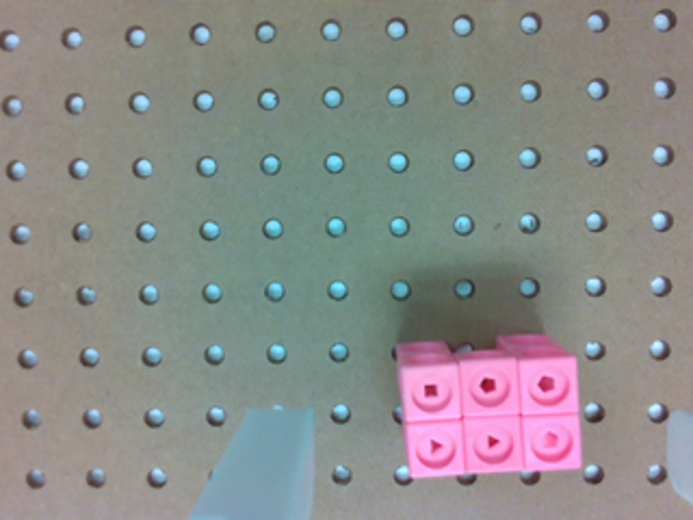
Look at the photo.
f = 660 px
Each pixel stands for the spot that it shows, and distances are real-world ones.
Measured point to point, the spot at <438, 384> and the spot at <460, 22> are 13.7 centimeters apart.
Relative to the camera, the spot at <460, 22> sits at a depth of 25.6 centimeters.
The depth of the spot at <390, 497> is 27.0 centimeters.
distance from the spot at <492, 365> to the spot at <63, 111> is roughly 18.9 centimeters
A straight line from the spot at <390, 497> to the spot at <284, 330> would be 8.0 centimeters long.
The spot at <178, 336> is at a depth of 26.7 centimeters.
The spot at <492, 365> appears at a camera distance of 22.5 centimeters.
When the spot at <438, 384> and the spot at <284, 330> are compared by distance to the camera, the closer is the spot at <438, 384>.
